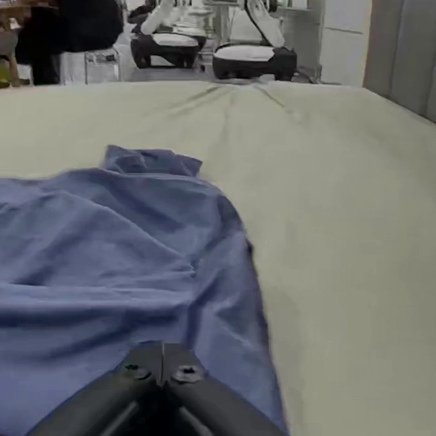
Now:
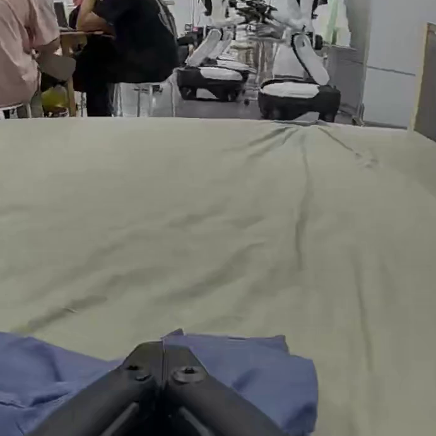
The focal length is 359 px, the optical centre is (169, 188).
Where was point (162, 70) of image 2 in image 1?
[106, 38]
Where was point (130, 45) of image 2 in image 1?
[74, 15]
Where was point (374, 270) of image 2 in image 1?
[281, 237]
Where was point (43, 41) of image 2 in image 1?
out of view
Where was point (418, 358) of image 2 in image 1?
[320, 348]
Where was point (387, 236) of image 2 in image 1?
[305, 198]
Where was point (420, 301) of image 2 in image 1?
[335, 275]
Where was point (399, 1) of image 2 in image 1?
out of view
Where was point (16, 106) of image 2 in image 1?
out of view
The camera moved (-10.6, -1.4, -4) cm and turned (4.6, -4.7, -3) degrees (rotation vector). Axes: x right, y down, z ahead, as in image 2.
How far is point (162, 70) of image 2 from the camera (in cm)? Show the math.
In image 1: (106, 38)
Lens distortion: too large to triangulate
Depth ≈ 191.3 cm
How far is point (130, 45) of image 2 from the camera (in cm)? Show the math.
In image 1: (74, 15)
Lens distortion: too large to triangulate
Depth ≈ 178.3 cm
